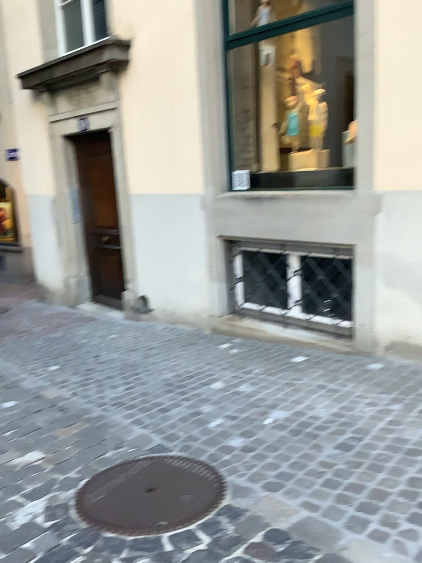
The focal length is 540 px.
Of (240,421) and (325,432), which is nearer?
(325,432)

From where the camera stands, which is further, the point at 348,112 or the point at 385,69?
the point at 348,112

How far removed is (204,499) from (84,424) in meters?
1.26

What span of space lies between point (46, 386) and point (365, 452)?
262cm

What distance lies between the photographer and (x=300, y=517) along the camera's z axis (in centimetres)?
232

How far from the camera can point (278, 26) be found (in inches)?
173

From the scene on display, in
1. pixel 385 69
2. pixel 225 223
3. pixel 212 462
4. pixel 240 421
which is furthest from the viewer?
pixel 225 223

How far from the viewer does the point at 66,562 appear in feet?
6.96

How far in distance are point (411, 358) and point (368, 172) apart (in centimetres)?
139

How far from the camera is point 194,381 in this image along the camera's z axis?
4131mm

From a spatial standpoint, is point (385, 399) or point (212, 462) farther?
point (385, 399)

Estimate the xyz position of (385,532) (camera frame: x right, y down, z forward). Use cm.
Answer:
(70, 100, 216)

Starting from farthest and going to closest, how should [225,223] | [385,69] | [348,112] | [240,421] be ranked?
1. [225,223]
2. [348,112]
3. [385,69]
4. [240,421]

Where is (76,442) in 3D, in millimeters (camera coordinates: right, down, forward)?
(-812, 970, 3252)

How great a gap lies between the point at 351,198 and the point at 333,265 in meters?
0.59

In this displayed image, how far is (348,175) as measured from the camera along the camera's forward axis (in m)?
4.06

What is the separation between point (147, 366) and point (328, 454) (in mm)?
2155

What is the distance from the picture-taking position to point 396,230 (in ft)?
12.5

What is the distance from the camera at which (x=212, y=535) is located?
88.8 inches

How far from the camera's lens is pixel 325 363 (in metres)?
4.18

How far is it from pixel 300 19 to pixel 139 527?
3.84m

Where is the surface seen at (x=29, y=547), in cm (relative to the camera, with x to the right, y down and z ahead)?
(-75, 110, 223)

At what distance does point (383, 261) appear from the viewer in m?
3.90
